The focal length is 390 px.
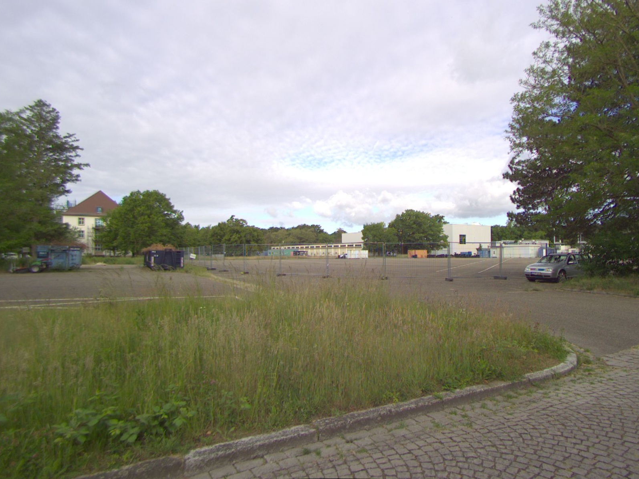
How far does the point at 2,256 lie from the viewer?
26.5 meters

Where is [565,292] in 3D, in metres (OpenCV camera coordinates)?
(8.89, 1.83, 13.81)

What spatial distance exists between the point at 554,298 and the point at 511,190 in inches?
562

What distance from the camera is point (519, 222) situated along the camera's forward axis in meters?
24.4

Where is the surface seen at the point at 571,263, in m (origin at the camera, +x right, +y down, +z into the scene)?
(11.62, 1.07, 17.62)

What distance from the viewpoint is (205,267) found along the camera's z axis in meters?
32.5

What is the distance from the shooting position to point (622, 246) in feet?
51.4

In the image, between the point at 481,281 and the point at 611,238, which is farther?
the point at 481,281

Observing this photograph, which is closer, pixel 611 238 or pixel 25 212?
pixel 611 238

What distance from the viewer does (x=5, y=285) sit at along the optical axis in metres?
14.5

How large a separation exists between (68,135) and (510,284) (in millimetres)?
90332

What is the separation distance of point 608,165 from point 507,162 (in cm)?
1157

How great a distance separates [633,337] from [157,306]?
8376mm

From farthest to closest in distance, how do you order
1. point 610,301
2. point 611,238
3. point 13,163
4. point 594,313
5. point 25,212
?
point 25,212
point 13,163
point 611,238
point 610,301
point 594,313

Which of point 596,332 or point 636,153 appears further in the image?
point 636,153

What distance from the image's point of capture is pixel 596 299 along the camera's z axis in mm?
11682

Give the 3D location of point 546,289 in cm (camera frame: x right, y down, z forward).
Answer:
(889, 189, 1505)

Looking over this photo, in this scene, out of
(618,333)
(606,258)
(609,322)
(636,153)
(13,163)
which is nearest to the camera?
(618,333)

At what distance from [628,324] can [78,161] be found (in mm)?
91820

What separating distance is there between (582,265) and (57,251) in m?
31.9

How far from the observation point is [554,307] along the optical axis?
10096 millimetres

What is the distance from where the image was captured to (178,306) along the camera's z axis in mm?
6832

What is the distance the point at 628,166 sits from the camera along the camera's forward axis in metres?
13.2
